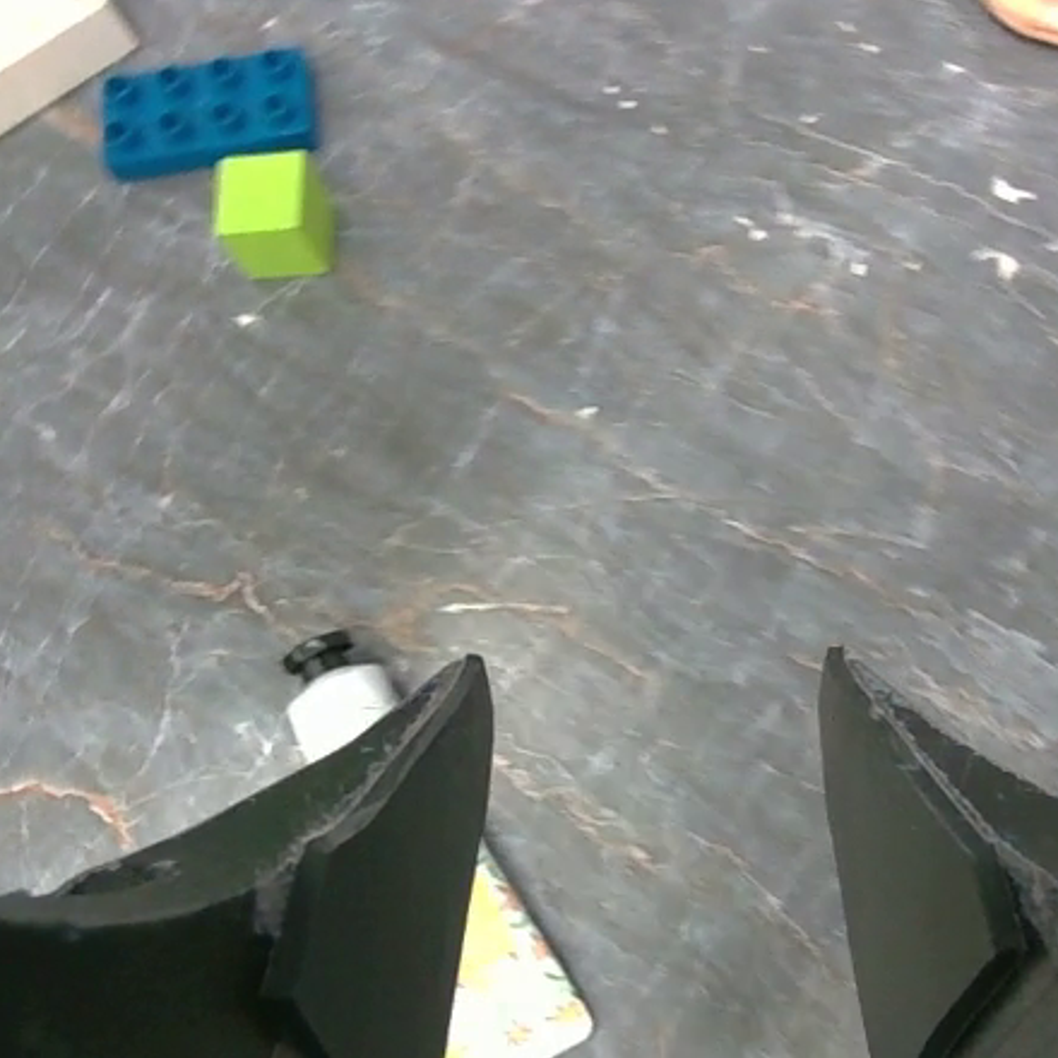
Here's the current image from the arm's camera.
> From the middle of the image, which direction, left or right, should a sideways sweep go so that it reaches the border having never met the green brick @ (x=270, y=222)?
Right
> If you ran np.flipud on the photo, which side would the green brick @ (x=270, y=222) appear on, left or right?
Left
